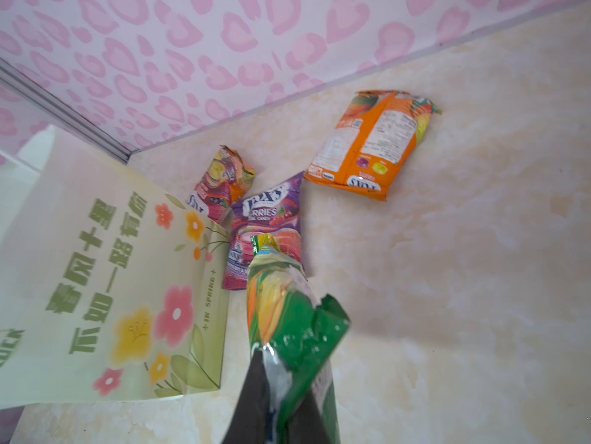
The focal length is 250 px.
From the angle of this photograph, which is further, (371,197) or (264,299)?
(371,197)

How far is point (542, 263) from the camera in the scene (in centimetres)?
24.6

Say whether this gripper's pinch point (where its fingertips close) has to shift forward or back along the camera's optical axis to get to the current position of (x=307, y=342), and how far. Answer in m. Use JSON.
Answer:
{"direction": "back", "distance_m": 0.018}

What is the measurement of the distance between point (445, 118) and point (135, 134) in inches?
29.67

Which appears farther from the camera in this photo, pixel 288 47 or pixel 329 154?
pixel 288 47

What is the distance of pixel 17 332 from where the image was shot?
145 mm

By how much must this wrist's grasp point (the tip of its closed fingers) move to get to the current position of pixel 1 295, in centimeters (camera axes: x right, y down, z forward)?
(-17.5, -0.9, 4.3)

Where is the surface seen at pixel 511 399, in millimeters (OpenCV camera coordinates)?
(176, 136, 219)

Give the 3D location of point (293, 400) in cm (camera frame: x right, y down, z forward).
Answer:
(-0.1, 4.5, 6.8)

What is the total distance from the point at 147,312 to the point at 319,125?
36.1cm

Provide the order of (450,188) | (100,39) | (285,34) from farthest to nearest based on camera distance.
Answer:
(100,39)
(285,34)
(450,188)

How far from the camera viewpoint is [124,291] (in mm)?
211

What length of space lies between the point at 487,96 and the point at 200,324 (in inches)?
17.72

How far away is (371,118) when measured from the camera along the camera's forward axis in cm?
34.6

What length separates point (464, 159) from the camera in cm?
31.0

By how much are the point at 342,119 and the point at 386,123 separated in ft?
0.259

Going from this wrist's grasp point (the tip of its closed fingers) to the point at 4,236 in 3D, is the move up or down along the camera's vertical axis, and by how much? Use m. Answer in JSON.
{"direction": "up", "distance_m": 0.042}

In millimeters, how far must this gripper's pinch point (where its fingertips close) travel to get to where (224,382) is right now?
286

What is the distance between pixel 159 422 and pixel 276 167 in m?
0.406

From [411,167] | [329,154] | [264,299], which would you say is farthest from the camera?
[329,154]

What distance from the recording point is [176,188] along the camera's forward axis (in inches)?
21.46

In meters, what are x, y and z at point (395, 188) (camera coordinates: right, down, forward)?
(0.127, -0.040, 0.331)

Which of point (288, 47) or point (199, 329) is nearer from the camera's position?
point (199, 329)

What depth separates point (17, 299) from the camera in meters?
0.144

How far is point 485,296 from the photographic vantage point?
25.2 cm

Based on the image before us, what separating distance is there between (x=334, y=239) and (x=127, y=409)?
0.411 m

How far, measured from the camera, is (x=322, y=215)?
360 millimetres
